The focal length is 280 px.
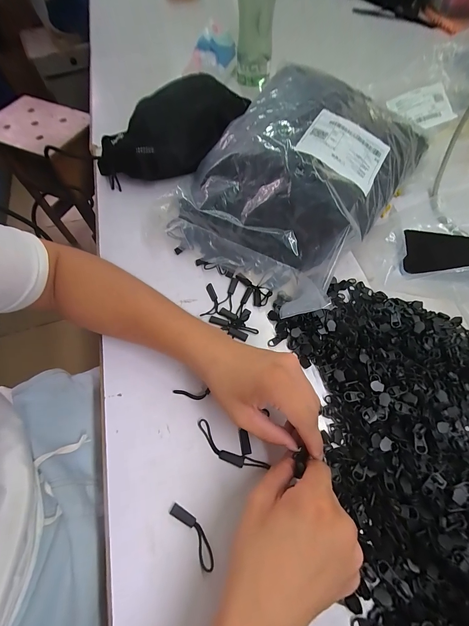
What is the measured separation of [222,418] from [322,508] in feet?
0.433

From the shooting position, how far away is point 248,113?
399 mm

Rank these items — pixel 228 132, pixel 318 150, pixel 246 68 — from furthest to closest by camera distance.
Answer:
pixel 246 68
pixel 228 132
pixel 318 150

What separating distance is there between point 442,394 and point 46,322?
1.382 m

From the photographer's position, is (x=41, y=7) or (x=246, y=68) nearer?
(x=246, y=68)

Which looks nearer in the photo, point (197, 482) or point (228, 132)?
point (197, 482)

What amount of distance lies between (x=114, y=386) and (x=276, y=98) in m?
0.441

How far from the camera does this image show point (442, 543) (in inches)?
8.74

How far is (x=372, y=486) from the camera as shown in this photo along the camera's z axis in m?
0.247

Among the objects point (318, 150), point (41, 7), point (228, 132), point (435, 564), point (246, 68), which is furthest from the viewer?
point (41, 7)

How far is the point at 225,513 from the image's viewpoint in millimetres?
250

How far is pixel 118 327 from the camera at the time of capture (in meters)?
0.308

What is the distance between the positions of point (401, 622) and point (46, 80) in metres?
2.120

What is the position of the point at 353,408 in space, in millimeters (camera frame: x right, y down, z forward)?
(121, 97, 280)

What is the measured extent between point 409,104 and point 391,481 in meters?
0.618

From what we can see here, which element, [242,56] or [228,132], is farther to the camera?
[242,56]

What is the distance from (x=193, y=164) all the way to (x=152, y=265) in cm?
17.3

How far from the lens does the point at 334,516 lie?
17.4 cm

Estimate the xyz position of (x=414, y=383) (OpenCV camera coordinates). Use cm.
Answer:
(18.3, 7.2, 28.0)

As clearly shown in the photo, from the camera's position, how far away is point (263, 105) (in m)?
0.392

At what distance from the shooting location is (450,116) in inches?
19.49

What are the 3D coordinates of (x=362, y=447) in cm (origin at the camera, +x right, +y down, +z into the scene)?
(12.2, 12.8, 26.2)

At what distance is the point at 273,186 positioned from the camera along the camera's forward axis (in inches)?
12.51
